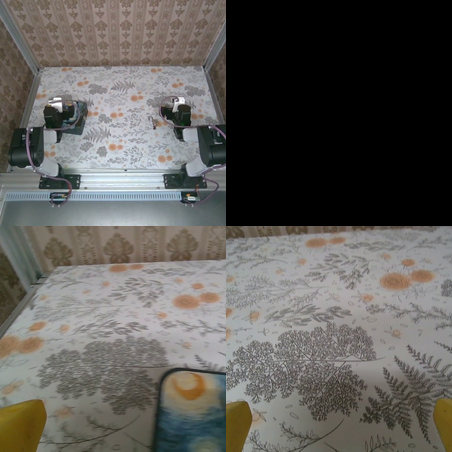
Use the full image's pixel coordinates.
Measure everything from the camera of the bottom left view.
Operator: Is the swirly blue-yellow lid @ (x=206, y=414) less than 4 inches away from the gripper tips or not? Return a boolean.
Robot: true
